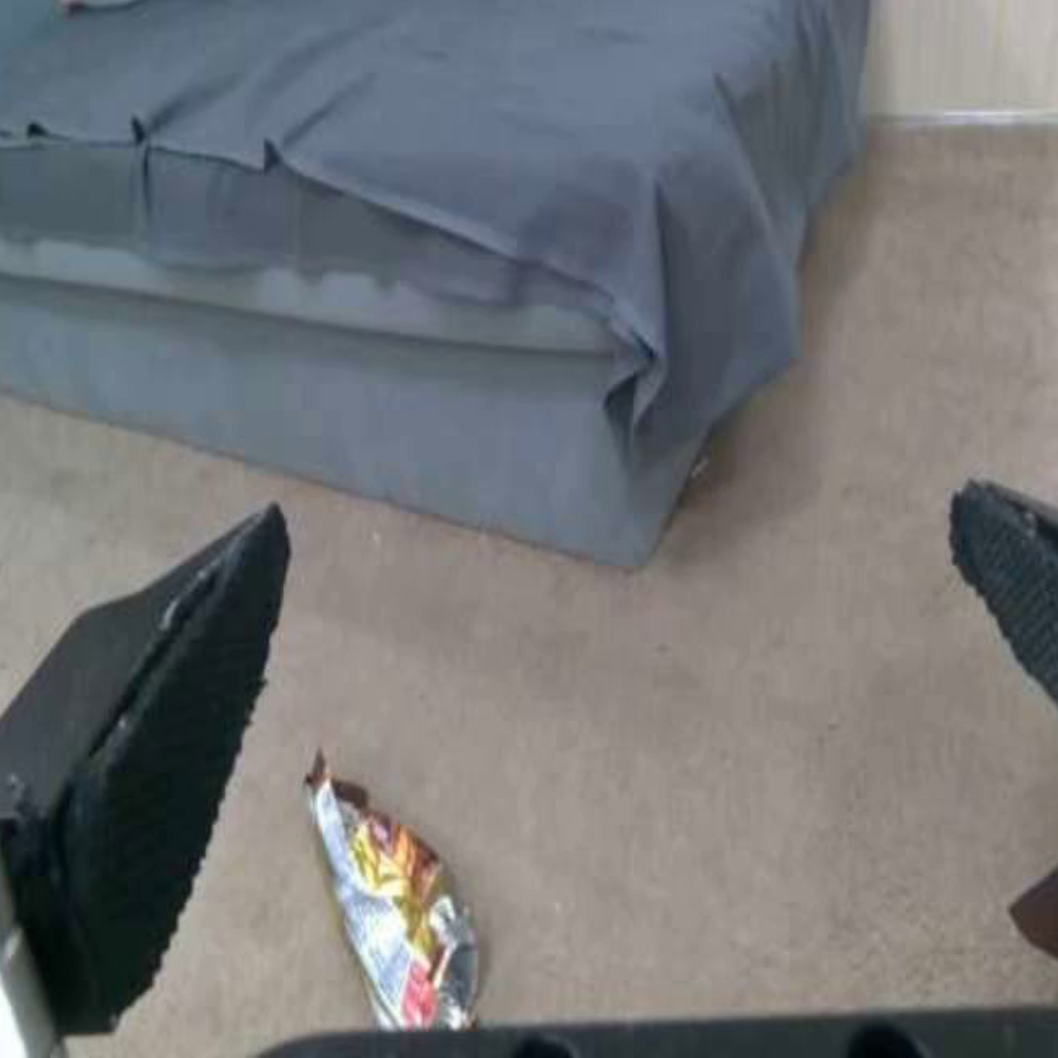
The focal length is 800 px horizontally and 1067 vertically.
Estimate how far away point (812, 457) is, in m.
0.766
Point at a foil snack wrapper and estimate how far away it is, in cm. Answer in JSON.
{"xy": [394, 904], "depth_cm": 53.8}
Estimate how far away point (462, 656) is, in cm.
66.3
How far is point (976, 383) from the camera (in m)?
0.784
